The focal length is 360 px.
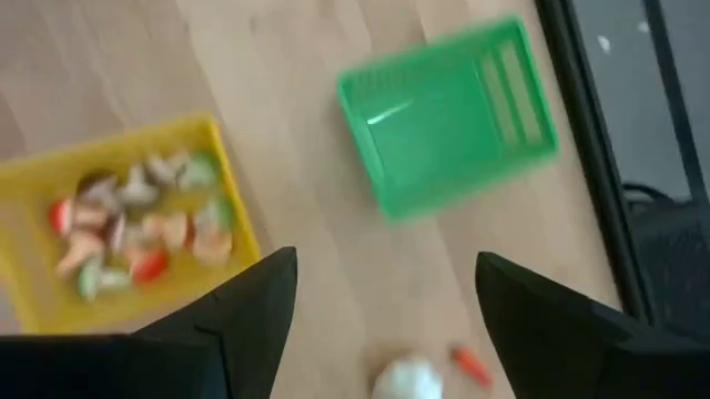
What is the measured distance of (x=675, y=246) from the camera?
14.55 inches

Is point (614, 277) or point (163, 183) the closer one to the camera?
point (163, 183)

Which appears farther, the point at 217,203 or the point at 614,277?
the point at 614,277

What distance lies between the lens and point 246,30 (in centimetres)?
28.9

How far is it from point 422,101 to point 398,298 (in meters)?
0.177

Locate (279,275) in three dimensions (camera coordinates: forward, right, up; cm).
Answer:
(8.5, -1.8, -1.7)

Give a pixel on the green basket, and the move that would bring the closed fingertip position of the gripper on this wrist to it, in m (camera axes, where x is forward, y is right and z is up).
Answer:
(446, 114), offset (0.210, 0.069, 0.097)

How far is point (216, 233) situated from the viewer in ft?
0.882

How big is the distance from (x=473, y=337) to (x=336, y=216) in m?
0.175

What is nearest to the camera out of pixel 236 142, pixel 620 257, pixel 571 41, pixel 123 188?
pixel 123 188

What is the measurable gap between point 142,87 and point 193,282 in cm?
15.7

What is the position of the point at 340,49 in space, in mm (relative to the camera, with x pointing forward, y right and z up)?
(302, -14, 129)

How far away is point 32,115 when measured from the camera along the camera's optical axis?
26.8cm

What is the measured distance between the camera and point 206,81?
287 mm

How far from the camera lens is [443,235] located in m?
0.330

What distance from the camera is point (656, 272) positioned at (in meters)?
0.364

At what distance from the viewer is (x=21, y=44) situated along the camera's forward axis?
26.4cm

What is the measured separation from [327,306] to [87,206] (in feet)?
0.659
